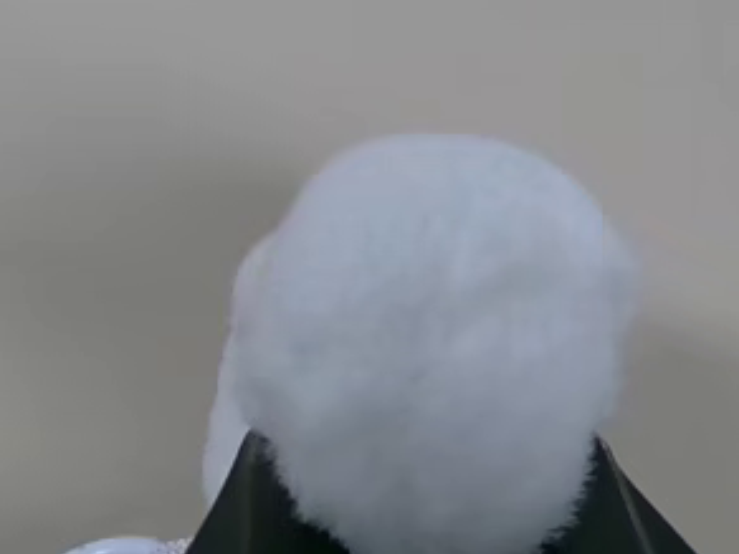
the fluffy white ball charm at [431, 337] camera range	6.5 cm.
measured depth of point [580, 400]	6.7 cm.
distance from camera to point [193, 550]	6.6 cm.
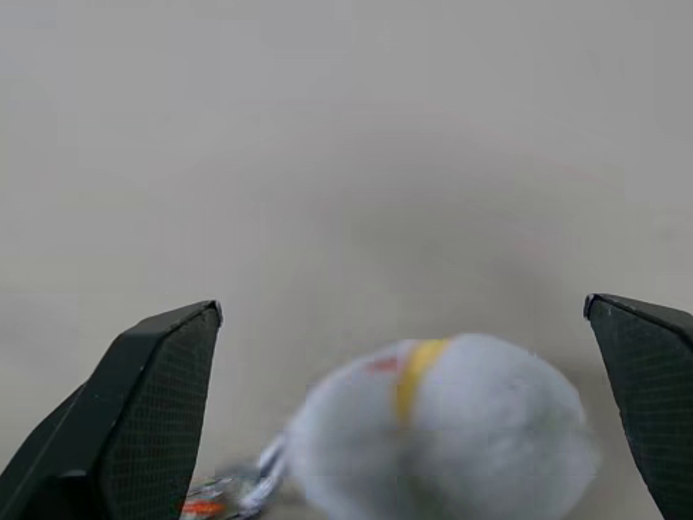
point [161, 470] camera range	7.2 cm.
measured depth of point [204, 362]	9.6 cm.
distance from camera to point [458, 469]	11.3 cm.
